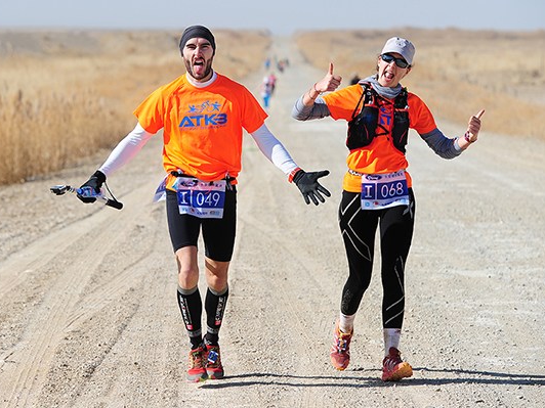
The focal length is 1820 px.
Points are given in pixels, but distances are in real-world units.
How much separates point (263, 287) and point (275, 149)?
17.3 feet

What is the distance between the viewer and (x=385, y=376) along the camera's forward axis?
1066 centimetres

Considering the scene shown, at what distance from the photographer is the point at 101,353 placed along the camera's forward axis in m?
11.9

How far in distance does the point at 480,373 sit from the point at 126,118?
35946 millimetres

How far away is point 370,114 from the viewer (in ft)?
34.0

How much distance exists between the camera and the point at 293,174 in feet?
33.8

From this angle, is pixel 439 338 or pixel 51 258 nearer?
pixel 439 338

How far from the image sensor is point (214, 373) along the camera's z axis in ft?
35.7

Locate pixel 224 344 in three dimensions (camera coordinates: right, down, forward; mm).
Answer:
(-326, 960, 12477)

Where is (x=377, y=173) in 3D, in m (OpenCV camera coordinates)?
(0.60, -0.18, 10.43)

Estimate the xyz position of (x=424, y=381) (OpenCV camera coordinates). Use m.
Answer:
(0.90, 1.06, 10.80)

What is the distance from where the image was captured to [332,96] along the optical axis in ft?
34.3

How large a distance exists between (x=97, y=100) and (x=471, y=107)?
16.5m

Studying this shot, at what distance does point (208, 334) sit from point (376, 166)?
1.53 metres

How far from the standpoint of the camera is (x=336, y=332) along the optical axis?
11.2 meters

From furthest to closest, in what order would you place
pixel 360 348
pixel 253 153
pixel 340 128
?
pixel 340 128 > pixel 253 153 > pixel 360 348

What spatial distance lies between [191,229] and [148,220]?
11.8 m

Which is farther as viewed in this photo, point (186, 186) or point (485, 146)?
point (485, 146)

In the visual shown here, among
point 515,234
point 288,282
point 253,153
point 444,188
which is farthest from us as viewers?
point 253,153

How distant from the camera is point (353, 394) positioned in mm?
10374

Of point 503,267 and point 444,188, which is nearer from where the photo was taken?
point 503,267

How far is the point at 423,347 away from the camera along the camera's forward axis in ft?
40.5

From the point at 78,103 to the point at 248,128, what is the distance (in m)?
28.5
